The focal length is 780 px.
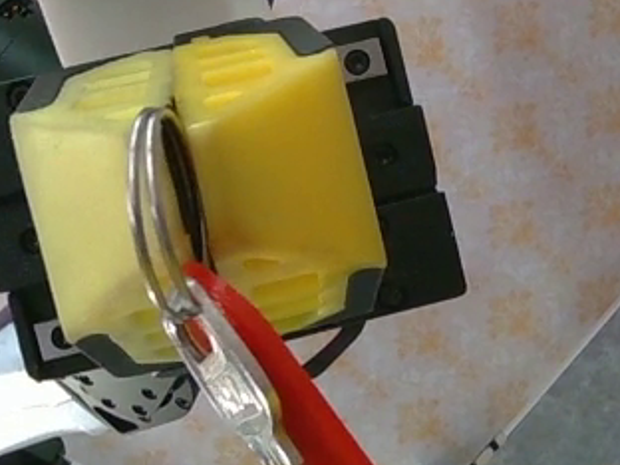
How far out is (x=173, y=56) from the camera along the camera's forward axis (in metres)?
0.14

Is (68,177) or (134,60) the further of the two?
(134,60)

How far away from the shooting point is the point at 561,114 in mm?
753

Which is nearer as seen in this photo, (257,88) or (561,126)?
(257,88)

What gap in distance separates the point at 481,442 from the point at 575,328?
151mm

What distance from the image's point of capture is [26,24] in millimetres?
242

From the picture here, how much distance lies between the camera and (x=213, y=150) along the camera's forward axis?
0.09 metres

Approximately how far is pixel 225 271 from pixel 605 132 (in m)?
0.73

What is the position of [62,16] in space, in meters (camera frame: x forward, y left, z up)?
(0.174, 0.056, 0.049)

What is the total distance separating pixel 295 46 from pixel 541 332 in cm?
71.8

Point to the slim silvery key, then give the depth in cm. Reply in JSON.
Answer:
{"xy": [243, 398], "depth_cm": 8.6}

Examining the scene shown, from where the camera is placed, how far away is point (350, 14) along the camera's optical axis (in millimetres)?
716

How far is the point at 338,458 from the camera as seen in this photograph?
3.39 inches

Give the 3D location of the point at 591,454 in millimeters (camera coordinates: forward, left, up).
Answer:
(610, -219, -173)

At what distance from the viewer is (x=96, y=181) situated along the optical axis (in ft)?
0.32

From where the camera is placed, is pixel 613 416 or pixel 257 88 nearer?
pixel 257 88

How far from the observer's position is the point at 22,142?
0.11m

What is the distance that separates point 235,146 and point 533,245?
0.72 meters
